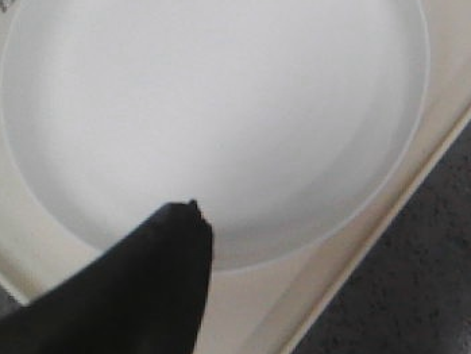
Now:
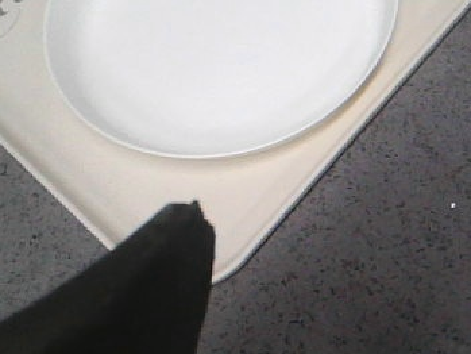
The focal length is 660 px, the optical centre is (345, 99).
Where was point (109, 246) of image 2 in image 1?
out of view
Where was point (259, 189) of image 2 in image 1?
[271, 297]
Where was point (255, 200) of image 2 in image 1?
[267, 311]
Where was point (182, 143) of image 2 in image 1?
hidden
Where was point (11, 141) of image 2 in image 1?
out of view
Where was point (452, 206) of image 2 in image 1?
out of view
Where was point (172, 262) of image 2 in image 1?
on the gripper
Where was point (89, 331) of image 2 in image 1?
on the gripper
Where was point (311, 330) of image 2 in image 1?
out of view
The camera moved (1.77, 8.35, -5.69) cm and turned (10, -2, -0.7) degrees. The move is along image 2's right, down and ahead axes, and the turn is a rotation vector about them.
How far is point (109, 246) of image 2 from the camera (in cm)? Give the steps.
In image 1: out of view, so can't triangulate
Estimated depth: about 29.4 cm
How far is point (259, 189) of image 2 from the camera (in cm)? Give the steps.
In image 1: (271, 297)
Lens distortion: small
With the camera's turn undone = (271, 297) rotated by (-10, 2, 0.7) degrees = (287, 429)
Shift in y = 429 - 189 = 240 px
Pixels from centre = 429 - 99 = 330 px
Depth = (focal length * move down - pixels from centre * move ahead) / shift = (660 * 8.35 - 330 * (-5.69)) / 240 = (5511 - (-1877.7)) / 240 = 7388.7 / 240 = 30.8 cm
